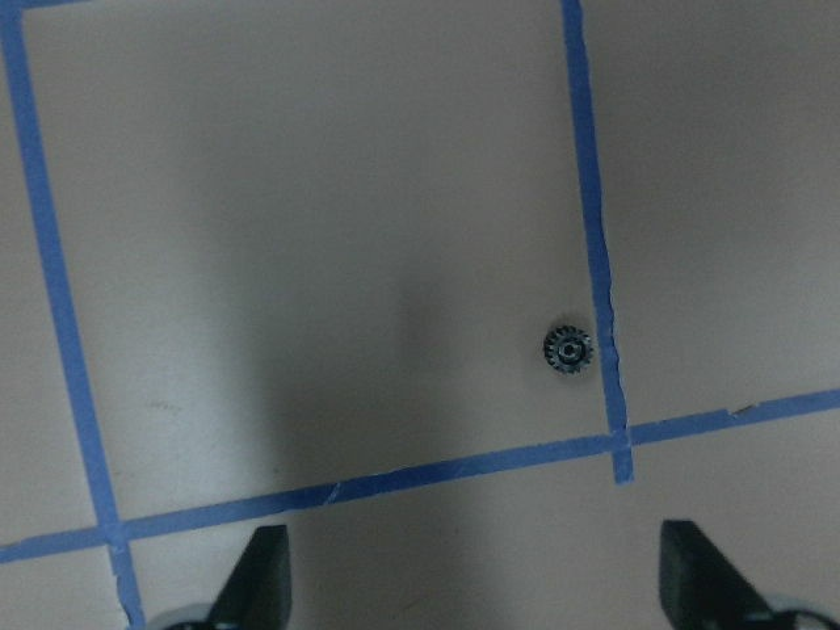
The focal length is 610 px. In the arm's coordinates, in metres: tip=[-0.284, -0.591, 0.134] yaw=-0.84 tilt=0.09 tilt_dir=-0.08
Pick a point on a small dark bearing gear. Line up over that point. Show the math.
Small dark bearing gear: at (567, 347)
Spot straight below the gripper: (434, 426)
Error right in the image ≈ 0.063 m
Error up in the image ≈ 0.036 m
Image right, in the arm's axes = (cos(yaw), sin(yaw)) = (cos(-0.84), sin(-0.84)) = (0.667, -0.745)
Image up, in the arm's axes = (-sin(yaw), cos(yaw)) = (0.745, 0.667)
Move = error right * image right + error up * image up = 0.063 * (0.667, -0.745) + 0.036 * (0.745, 0.667) = (0.069, -0.023) m
Target = tip + move = (-0.284, -0.591) + (0.069, -0.023) = (-0.215, -0.614) m
Length of the move = sqrt(0.069^2 + (-0.023)^2) = 0.073 m
Lined up before moving (within 0.02 m)? 0.073 >= 0.02, so no
